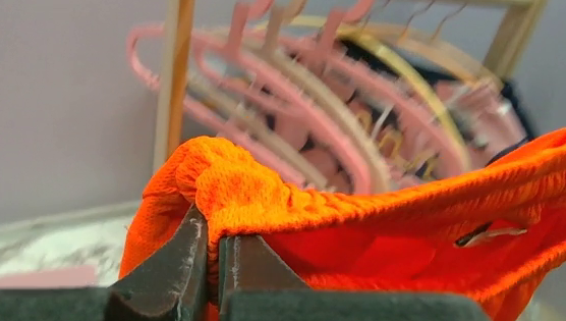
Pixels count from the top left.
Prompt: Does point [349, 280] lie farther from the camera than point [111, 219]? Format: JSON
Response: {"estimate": false}

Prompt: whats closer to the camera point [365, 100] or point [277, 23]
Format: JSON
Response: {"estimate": "point [277, 23]"}

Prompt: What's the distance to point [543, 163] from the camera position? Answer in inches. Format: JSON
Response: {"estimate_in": 8.6}

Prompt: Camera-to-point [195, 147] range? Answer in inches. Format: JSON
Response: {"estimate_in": 5.7}

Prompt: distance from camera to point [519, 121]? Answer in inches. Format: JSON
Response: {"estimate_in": 22.2}

